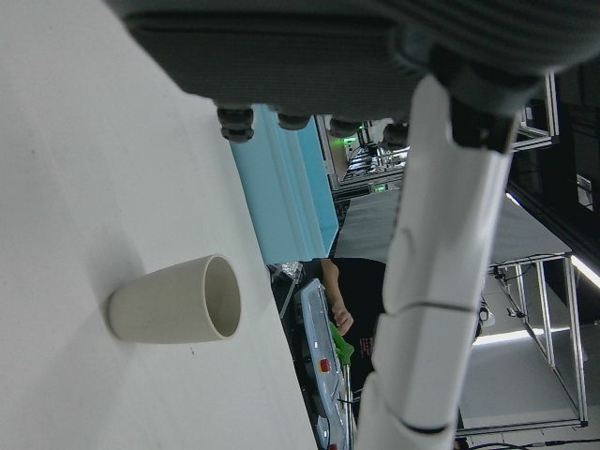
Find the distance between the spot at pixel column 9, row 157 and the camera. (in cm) 33 centimetres
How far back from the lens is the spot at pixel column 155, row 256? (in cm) 49 centimetres
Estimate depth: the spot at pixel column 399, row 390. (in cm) 9 centimetres
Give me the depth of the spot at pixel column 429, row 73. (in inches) 3 inches
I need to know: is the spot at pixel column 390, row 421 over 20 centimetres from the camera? No
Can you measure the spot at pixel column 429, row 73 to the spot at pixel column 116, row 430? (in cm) 41 centimetres
